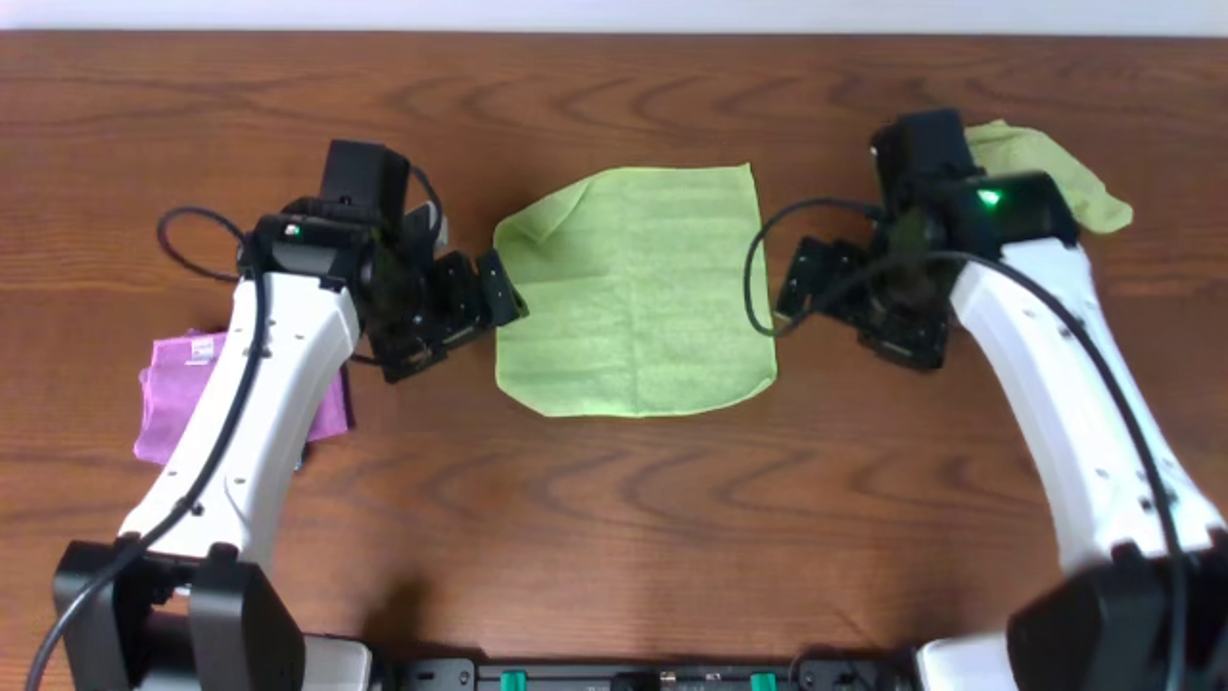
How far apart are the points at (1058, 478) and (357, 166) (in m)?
0.478
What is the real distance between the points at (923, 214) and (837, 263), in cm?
16.1
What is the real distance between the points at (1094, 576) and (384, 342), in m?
0.531
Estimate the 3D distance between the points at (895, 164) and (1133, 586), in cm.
31.7
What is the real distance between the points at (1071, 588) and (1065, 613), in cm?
1.7
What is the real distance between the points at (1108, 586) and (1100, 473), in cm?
5.9
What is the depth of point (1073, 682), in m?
0.430
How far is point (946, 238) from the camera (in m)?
0.519
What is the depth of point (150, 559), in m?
0.420
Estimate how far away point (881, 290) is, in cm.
63.7
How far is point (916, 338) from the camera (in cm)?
68.4
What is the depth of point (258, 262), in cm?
52.8
